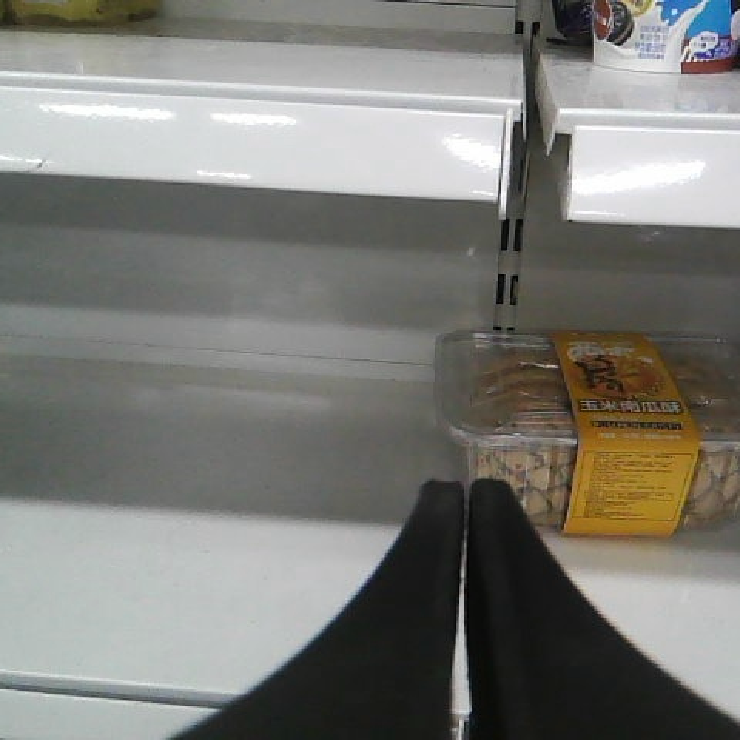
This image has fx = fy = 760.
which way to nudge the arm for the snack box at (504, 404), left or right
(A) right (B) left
A
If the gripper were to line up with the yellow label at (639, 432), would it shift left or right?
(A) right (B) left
A
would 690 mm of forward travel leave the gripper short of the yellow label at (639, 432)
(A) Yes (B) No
B
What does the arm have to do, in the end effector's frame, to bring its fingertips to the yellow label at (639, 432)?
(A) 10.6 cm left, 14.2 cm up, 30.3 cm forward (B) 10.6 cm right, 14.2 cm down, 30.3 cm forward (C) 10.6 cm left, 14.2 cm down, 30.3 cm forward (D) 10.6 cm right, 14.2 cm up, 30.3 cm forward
B
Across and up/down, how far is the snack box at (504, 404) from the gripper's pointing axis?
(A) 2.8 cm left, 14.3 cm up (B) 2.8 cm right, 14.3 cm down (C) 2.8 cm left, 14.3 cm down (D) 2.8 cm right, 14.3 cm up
B
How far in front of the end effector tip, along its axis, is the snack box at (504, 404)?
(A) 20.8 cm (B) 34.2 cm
B
